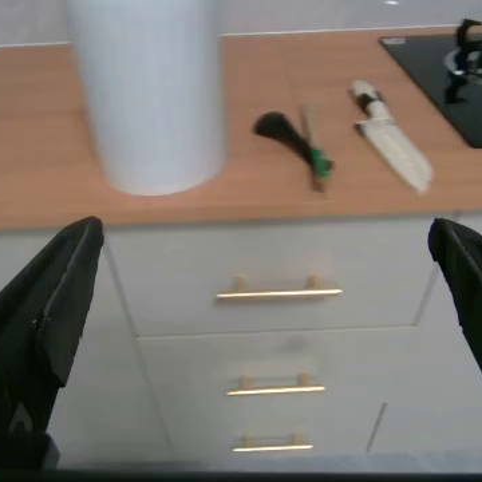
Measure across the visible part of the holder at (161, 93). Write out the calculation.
Actual size ≈ 11.5 cm
Endpoints: (87, 100), (222, 89)
Size in pixels = √((222 − 87)² + (100 − 89)²) = 135 px
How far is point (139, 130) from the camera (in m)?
0.36
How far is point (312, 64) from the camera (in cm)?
63.1
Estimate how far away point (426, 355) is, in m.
0.57
